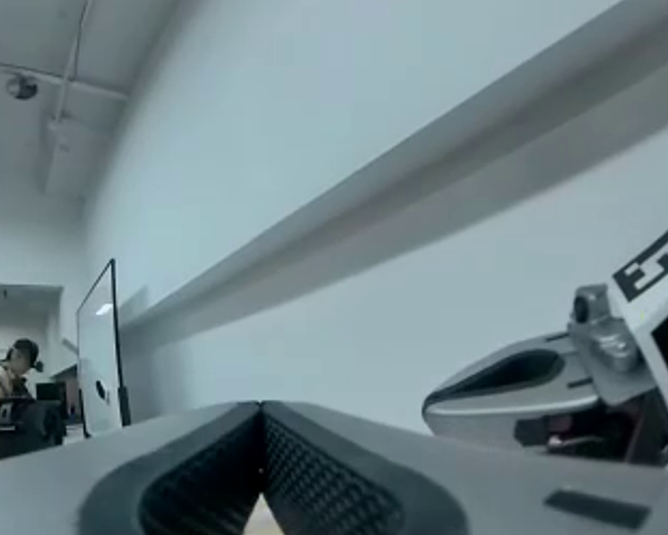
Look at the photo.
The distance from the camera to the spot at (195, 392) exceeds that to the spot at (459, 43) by 821 mm.
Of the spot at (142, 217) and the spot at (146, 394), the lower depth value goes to the spot at (142, 217).
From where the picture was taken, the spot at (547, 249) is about 572 mm away.
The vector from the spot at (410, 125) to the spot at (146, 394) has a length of 2002 mm.
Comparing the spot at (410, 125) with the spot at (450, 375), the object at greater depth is the spot at (450, 375).
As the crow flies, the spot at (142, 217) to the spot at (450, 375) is 1451 mm.
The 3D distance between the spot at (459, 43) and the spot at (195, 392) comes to 1512 mm.
